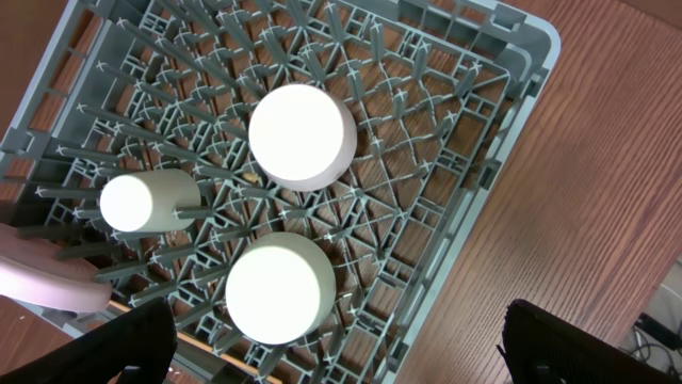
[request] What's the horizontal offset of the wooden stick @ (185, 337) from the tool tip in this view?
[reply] 0.187 m to the left
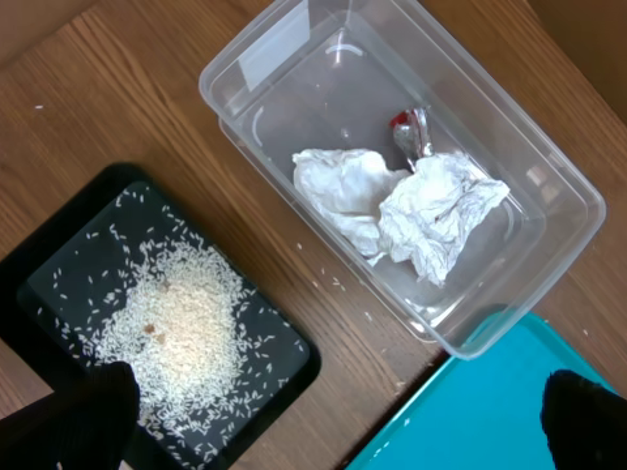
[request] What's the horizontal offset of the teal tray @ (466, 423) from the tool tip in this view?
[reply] 0.127 m to the right
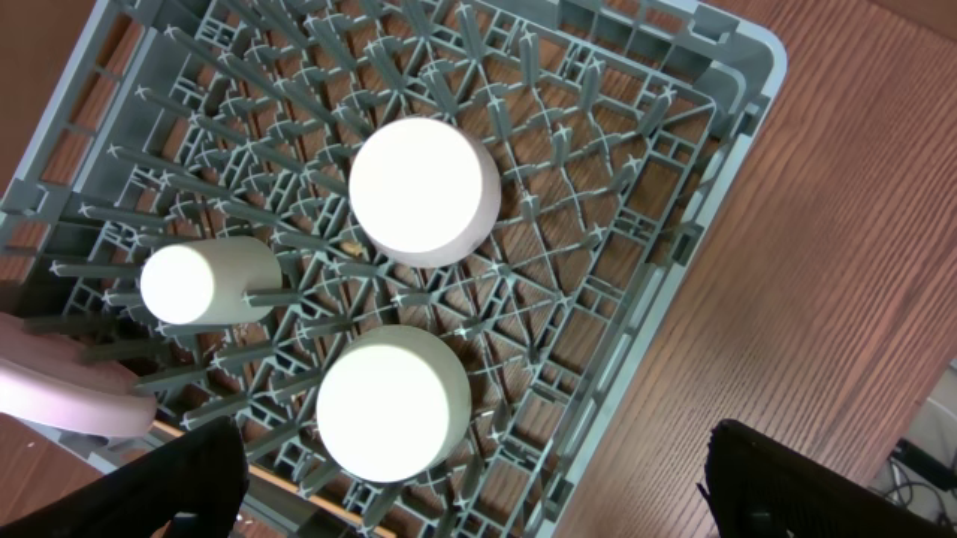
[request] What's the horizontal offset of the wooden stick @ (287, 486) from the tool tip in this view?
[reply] 0.162 m to the left
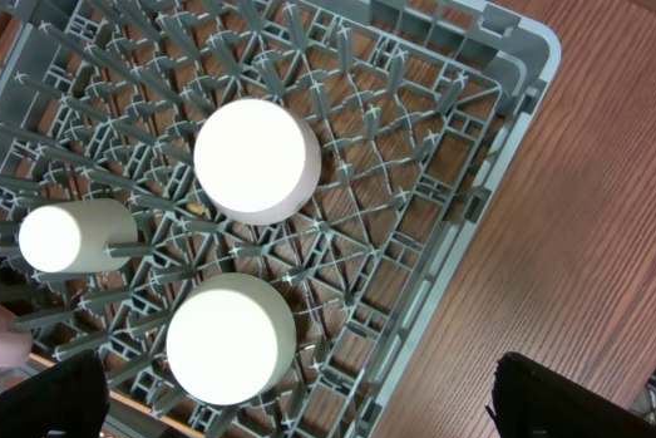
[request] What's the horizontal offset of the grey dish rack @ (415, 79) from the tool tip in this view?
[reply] 0.118 m to the right
